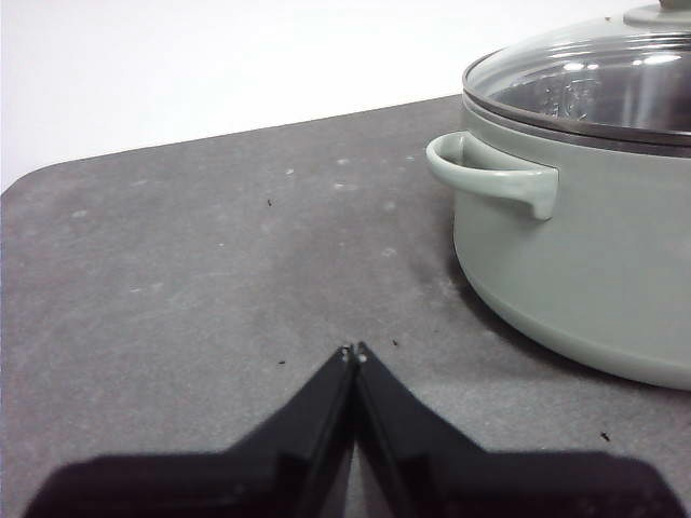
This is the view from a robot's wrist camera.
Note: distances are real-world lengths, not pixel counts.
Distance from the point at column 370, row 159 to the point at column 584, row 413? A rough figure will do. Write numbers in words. forty-one centimetres
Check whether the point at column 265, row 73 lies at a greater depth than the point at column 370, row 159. yes
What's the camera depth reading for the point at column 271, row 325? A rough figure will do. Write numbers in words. thirty-five centimetres
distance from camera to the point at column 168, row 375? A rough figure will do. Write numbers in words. thirty-two centimetres
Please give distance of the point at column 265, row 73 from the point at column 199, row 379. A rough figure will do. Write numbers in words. fifty-five centimetres
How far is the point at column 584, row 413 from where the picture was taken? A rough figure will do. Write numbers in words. twenty-five centimetres
